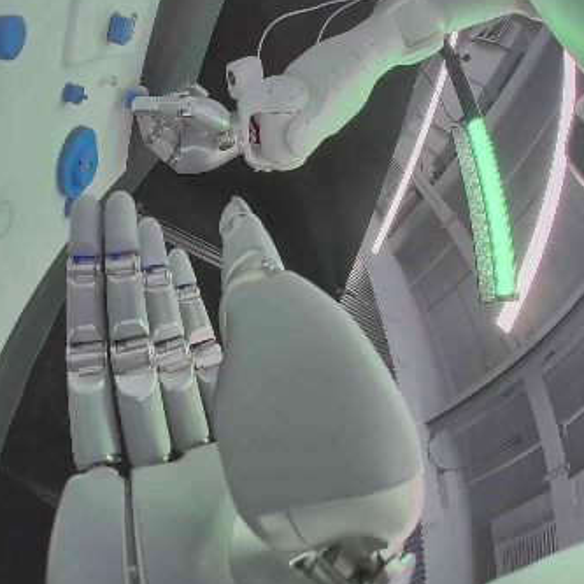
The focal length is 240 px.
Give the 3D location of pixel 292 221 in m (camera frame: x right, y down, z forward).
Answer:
(0.004, -0.296, 1.234)

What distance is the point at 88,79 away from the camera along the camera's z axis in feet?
0.443

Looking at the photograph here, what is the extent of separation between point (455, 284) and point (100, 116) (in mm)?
3328

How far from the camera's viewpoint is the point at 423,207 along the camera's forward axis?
285.3 centimetres

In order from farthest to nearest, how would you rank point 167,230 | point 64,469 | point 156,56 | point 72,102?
point 167,230 > point 64,469 > point 156,56 > point 72,102

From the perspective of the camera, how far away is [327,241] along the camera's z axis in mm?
1372

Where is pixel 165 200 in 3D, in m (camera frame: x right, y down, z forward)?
(-0.552, -0.333, 0.923)

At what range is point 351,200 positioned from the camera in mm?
1326

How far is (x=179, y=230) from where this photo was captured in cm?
93.9

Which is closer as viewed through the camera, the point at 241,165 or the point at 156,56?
the point at 156,56

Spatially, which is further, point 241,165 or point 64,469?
point 241,165

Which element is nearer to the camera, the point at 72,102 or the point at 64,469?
the point at 72,102

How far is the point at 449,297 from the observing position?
2683 mm

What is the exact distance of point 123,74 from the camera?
0.194 metres

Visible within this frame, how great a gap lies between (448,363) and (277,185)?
8.070 feet

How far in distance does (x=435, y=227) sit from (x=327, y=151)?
243.0 cm

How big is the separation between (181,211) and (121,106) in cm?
80.5

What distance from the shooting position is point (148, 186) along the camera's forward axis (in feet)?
2.834

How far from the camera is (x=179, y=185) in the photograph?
929 mm

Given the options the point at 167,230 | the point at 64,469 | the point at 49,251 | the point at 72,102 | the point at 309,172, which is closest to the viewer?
the point at 72,102

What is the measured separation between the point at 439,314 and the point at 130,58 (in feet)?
10.731

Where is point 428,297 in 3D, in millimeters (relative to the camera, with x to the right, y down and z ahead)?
(1763, 47, 2810)

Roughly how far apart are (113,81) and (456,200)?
344.6 cm
